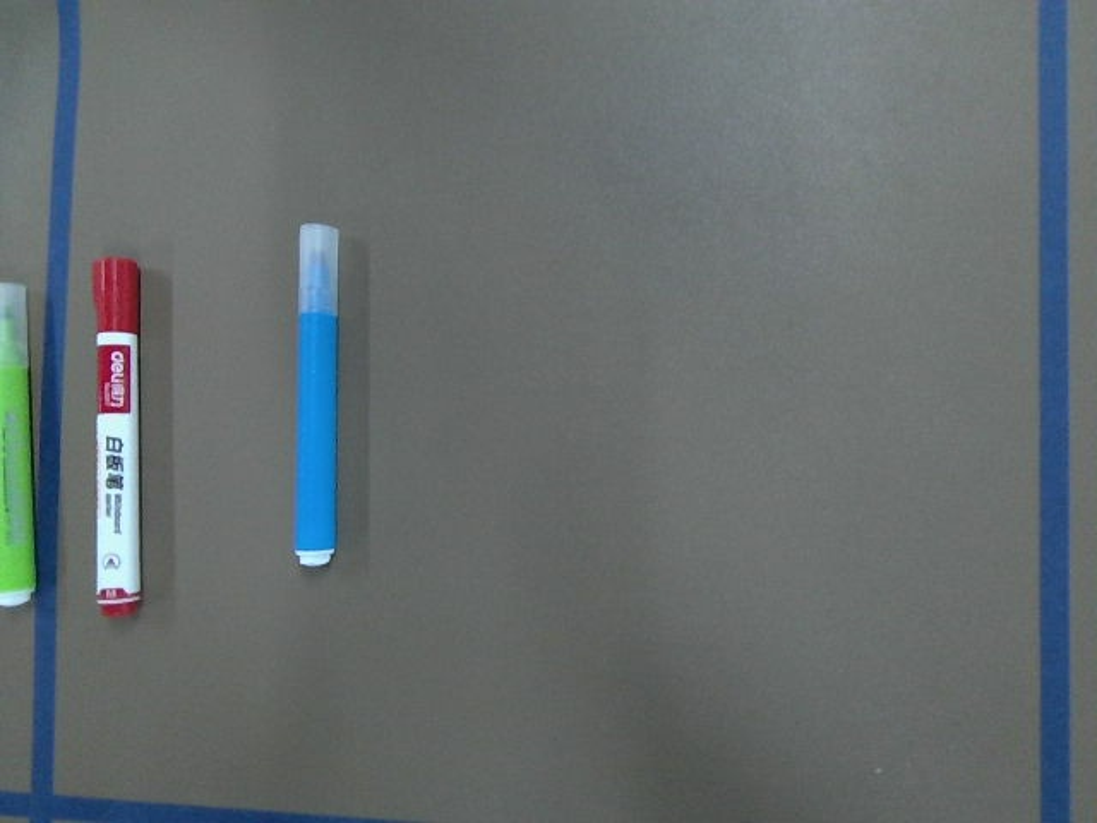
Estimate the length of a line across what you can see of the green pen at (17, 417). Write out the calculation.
Physical span: about 13.4 cm
Endpoints: (17, 285), (17, 604)
Span in pixels = 604 - 285 = 319 px
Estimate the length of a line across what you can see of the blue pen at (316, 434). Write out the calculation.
Physical span: about 13.4 cm
Endpoints: (315, 565), (319, 225)
Span in pixels = sqrt((319 - 315)^2 + (565 - 225)^2) = 340 px
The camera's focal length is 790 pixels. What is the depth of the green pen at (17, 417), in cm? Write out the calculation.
Distance = focal length * physical span / span in pixels = 790 * 13.4 / 319 = 33.2 cm
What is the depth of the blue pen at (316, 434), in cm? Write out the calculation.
Distance = focal length * physical span / span in pixels = 790 * 13.4 / 340 = 31.1 cm
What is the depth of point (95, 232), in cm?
34.0
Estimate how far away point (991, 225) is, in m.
0.295
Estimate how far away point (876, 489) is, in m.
0.294
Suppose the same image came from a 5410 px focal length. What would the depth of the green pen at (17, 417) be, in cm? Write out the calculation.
Distance = focal length * physical span / span in pixels = 5410 * 13.4 / 319 = 227.3 cm
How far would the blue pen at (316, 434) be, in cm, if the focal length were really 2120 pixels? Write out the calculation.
Distance = focal length * physical span / span in pixels = 2120 * 13.4 / 340 = 83.6 cm
